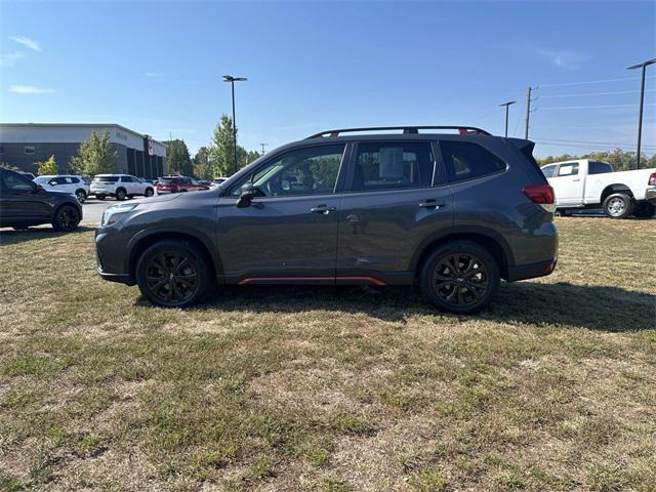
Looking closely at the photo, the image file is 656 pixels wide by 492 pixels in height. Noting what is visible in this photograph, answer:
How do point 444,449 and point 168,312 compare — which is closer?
point 444,449

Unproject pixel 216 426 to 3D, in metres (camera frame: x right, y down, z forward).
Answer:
(-0.65, 1.06, 2.52)

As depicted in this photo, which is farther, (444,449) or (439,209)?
(439,209)

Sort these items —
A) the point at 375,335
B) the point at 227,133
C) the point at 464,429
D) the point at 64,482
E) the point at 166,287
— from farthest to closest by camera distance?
1. the point at 227,133
2. the point at 166,287
3. the point at 375,335
4. the point at 464,429
5. the point at 64,482

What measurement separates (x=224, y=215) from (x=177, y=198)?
2.05 feet

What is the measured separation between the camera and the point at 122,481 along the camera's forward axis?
6.97ft

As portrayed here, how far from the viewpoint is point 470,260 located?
441cm

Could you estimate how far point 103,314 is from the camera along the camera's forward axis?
4488 mm

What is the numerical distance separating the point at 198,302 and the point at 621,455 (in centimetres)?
393

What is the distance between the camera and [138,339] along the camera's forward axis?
150 inches

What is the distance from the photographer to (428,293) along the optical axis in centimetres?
446

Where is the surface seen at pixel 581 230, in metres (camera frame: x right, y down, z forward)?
(6.53, -0.41, 11.02)

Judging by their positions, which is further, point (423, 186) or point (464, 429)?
point (423, 186)

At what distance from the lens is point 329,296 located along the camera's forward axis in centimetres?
504

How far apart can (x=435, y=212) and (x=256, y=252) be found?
1.88 metres

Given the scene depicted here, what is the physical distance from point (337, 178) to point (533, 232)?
2051mm

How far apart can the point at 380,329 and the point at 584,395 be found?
1.70 meters

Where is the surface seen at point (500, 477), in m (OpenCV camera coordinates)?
(0.86, 1.15, 2.13)

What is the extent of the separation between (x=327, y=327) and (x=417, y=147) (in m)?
2.09

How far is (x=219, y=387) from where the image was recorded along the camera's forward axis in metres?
2.96

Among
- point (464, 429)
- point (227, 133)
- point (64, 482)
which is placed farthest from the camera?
point (227, 133)

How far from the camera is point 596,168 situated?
13977 mm

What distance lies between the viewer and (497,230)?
430 centimetres
